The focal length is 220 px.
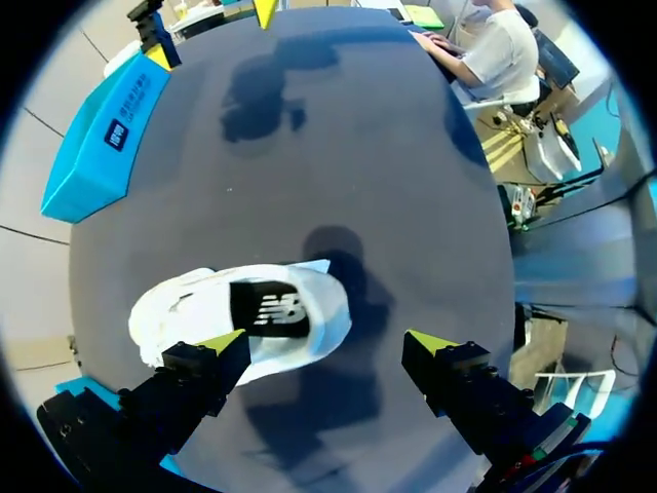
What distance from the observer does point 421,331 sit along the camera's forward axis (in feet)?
0.764

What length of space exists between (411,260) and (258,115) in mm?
305

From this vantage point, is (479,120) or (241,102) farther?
(479,120)

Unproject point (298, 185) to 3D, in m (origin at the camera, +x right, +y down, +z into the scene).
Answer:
(-0.035, -0.082, 0.259)

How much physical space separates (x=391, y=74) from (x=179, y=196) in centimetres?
42.1

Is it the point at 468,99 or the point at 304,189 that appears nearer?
the point at 304,189

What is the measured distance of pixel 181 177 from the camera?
26.5cm

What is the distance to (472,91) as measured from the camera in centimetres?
51.1

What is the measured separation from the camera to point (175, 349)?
0.063 metres

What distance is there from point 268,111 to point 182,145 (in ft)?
0.518

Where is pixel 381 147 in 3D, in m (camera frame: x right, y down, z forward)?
(0.075, -0.142, 0.266)

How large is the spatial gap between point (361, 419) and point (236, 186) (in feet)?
1.143

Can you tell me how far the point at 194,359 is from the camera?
6.1 centimetres

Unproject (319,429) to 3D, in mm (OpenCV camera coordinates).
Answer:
(-9, 235, 216)

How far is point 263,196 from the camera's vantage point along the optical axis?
0.846ft

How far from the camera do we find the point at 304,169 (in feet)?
0.860

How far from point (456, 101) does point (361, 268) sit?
0.369 meters

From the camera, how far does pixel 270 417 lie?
0.219 metres

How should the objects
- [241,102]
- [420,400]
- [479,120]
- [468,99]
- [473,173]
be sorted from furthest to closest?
[479,120] → [468,99] → [241,102] → [473,173] → [420,400]

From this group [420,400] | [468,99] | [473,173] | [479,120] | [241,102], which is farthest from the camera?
[479,120]

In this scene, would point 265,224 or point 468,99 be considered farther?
point 468,99

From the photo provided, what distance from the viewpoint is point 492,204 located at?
253 mm

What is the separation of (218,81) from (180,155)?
0.187 m
